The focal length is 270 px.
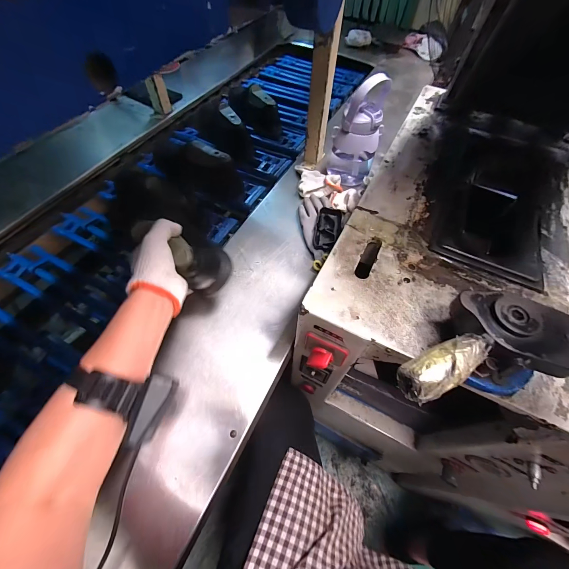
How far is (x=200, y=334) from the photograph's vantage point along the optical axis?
0.482 m

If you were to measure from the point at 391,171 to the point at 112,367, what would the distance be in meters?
0.523

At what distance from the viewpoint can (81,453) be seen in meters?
0.256

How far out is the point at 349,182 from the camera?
757mm

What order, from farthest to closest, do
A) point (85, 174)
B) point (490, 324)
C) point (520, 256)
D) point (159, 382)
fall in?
point (85, 174) → point (520, 256) → point (159, 382) → point (490, 324)

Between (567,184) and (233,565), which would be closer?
(233,565)

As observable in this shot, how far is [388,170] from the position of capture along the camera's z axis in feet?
1.647

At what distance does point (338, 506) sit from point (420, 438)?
8.93 inches

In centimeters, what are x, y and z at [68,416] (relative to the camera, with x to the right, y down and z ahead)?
(-20.7, 12.6, 26.3)

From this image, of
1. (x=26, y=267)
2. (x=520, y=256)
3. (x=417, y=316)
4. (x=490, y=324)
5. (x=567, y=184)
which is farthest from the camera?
(x=26, y=267)

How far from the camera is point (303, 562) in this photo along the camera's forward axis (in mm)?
394

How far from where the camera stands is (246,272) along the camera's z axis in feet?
1.818

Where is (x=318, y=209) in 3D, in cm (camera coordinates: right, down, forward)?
(7.7, -17.0, 62.4)

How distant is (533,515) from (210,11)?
0.879 metres

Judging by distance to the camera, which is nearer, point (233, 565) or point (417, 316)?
point (417, 316)

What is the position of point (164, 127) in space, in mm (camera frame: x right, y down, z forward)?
(-389, -508, 888)

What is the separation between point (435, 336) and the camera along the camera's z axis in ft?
1.058

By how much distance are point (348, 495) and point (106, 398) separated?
1.563 ft

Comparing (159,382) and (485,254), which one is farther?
(485,254)

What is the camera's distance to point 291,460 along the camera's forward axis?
19.52 inches

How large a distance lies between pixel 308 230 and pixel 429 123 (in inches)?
13.83

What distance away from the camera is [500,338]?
9.96 inches

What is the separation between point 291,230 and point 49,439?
50.5cm
